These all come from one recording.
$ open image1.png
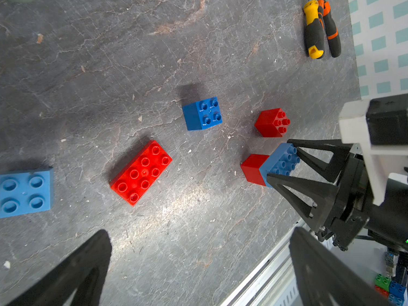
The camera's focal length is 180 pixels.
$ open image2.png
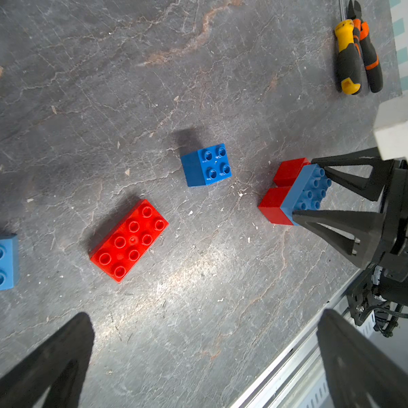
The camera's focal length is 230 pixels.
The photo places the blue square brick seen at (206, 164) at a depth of 0.215 m.
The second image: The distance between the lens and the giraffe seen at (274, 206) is 0.273 m.
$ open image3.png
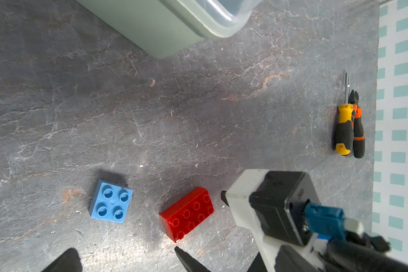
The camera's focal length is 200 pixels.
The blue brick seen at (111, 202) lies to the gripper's left.
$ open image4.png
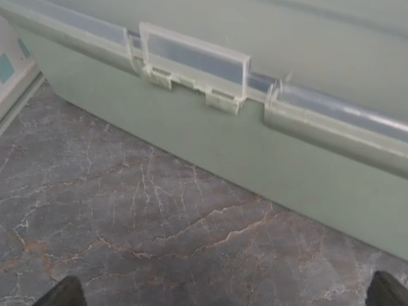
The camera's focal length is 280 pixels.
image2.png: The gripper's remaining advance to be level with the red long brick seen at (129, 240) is 0.098 m.
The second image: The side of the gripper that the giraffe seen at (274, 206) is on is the right.
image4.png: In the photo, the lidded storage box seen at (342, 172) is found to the right of the gripper.
